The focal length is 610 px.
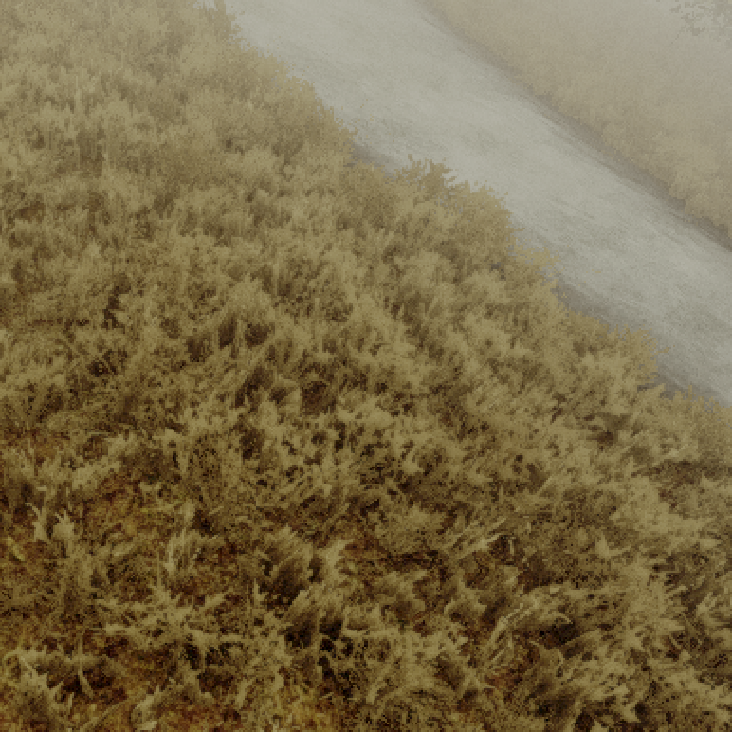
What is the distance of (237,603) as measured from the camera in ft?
10.6

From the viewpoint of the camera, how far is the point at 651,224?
11.0m

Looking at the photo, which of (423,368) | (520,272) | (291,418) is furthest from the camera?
(520,272)

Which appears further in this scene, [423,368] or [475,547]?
[423,368]

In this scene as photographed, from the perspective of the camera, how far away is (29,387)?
3380 mm

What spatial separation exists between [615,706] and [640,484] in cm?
158

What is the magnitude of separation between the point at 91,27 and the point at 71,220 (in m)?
4.02

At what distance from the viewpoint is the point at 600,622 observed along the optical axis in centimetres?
385

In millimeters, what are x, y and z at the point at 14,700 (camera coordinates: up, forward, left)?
(-1428, 2338, 1497)

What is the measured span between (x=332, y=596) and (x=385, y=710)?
24.0 inches

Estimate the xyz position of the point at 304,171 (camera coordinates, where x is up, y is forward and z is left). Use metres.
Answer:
(2.00, 6.37, 0.68)

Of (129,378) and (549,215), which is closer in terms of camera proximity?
(129,378)

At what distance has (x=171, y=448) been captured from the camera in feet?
10.6

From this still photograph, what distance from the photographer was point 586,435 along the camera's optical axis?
538 centimetres

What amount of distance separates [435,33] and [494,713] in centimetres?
1533

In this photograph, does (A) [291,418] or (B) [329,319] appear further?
(B) [329,319]

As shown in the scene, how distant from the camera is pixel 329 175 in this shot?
649cm

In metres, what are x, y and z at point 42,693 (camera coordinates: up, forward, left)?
(-1.50, 2.53, 1.48)

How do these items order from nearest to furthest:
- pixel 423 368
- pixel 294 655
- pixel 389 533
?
pixel 294 655, pixel 389 533, pixel 423 368

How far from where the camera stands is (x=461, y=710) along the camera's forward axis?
3370 millimetres

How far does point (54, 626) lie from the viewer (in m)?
2.74

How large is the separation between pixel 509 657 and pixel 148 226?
4.39m

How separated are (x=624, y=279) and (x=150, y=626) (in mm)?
8004
